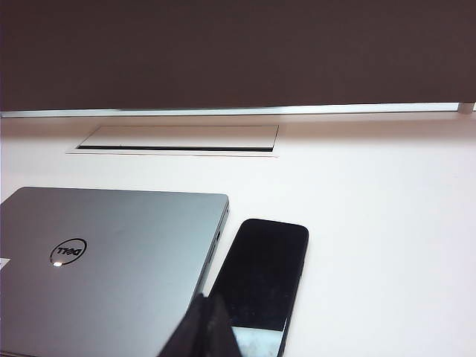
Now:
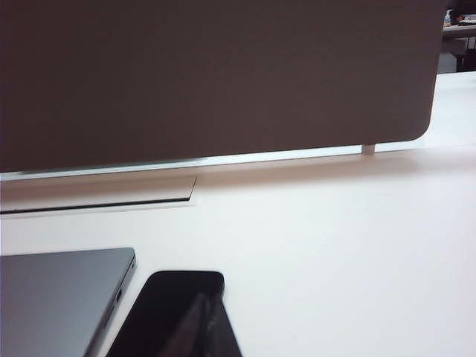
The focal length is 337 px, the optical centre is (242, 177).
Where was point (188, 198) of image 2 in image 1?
[271, 149]
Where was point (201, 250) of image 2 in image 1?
[286, 202]
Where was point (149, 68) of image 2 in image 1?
[241, 14]
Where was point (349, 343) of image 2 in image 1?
[425, 307]
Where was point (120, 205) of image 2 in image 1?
[209, 150]
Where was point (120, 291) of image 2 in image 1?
[219, 232]
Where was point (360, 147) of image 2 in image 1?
[456, 105]
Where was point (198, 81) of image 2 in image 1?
[289, 28]
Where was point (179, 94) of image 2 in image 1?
[268, 42]
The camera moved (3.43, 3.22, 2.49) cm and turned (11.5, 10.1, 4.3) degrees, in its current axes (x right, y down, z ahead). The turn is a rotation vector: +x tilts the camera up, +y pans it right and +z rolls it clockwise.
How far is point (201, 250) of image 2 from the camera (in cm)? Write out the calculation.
In image 1: (286, 202)
Lens distortion: small
Without the rotation = (286, 202) rotated by (-11.5, -10.1, -4.3) degrees = (231, 270)
Shift in x = 231 - 201 = 30 px
Pixels from centre = 231 - 242 = -11 px
Depth = (focal length * move right - pixels from centre * move ahead) / shift = (337 * 3.43 - (-11) * 2.49) / 30 = (1155.91 - (-27.39)) / 30 = 1183.3 / 30 = 39.4 cm
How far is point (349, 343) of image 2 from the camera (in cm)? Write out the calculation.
In image 1: (425, 307)
Lens distortion: small
Without the rotation = (425, 307) rotated by (-11.5, -10.1, -4.3) degrees = (379, 365)
Shift in x = 379 - 349 = 30 px
Pixels from centre = 379 - 242 = 137 px
Depth = (focal length * move right - pixels from centre * move ahead) / shift = (337 * 3.43 - 137 * 2.49) / 30 = (1155.91 - 341.13) / 30 = 814.78 / 30 = 27.2 cm
